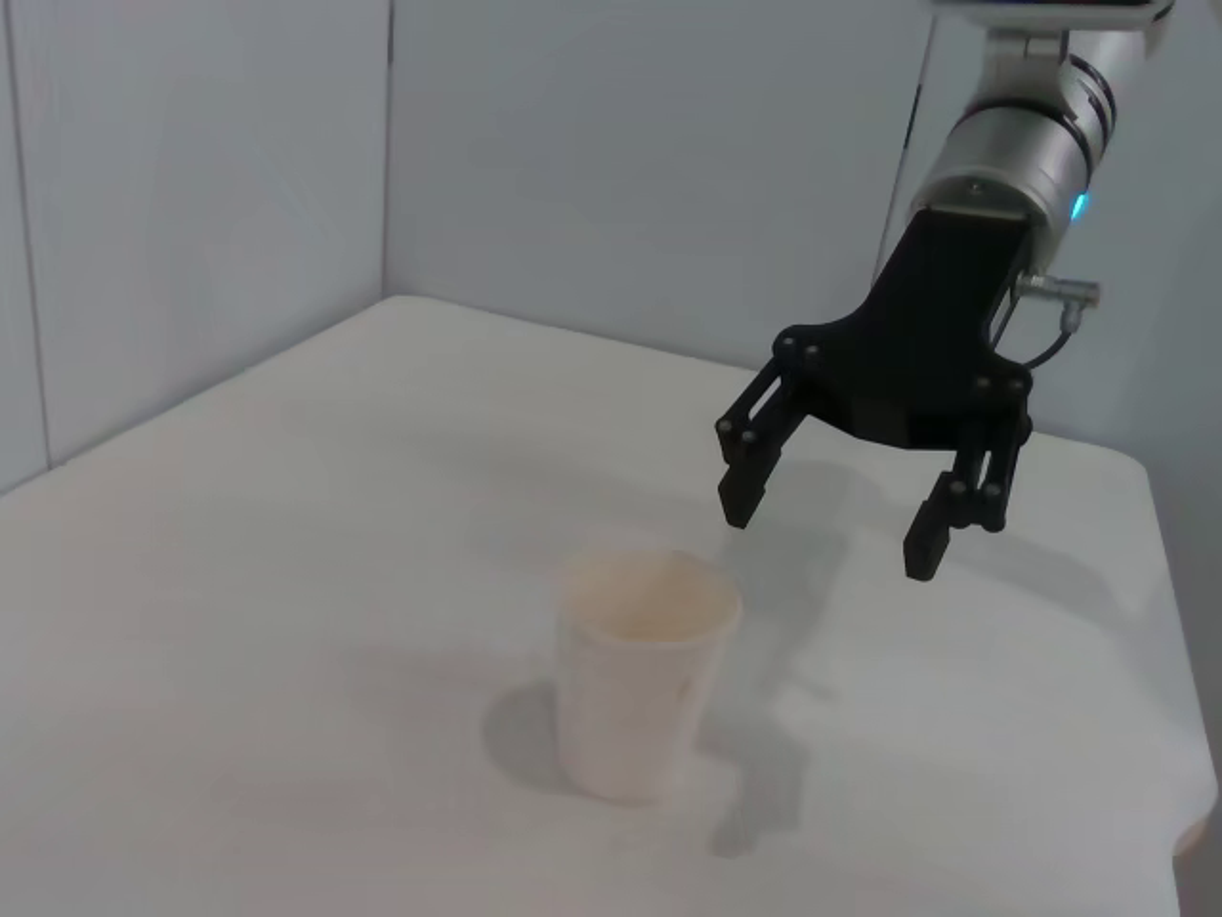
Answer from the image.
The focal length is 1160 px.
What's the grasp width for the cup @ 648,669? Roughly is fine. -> Approx. 6 centimeters
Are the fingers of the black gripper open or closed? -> The gripper's fingers are open.
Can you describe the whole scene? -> A silver robot arm with a black two-fingered gripper reaches in from the upper right over a white surface. A pale cup stands on the surface, and plain grey panels form the background.
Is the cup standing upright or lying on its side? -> The cup is standing upright.
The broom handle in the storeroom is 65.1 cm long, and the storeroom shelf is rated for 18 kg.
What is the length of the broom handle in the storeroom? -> The broom handle is 65.1 cm long.
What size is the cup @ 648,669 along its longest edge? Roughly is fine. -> Approx. 10 centimeters
